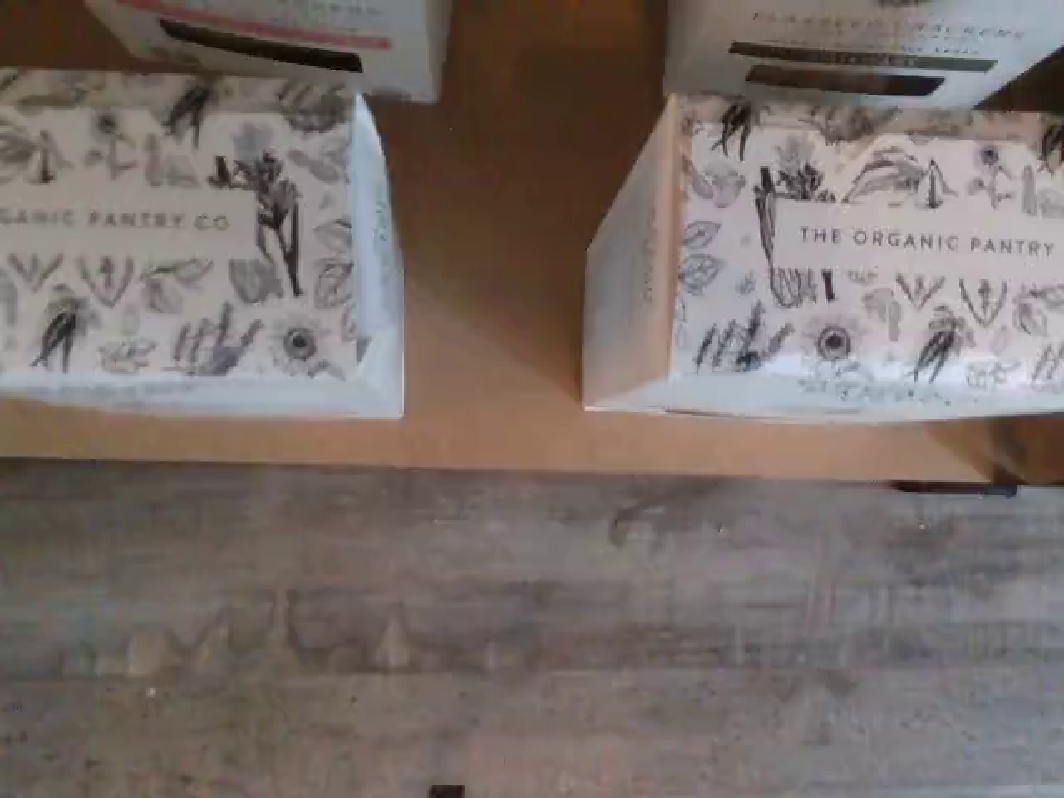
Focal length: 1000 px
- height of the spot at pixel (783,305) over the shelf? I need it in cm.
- about 18.7 cm
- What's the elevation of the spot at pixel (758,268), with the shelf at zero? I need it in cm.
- about 18.7 cm
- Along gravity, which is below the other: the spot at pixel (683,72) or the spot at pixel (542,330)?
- the spot at pixel (542,330)
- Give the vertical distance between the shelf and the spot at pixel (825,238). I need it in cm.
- about 18.7 cm
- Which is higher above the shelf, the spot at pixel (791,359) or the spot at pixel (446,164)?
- the spot at pixel (791,359)
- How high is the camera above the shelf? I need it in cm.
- about 39.8 cm
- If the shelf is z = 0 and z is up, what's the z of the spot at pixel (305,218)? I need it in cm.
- about 18.8 cm
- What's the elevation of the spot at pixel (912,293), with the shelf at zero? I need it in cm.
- about 18.7 cm
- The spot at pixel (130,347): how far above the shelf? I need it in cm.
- about 18.3 cm
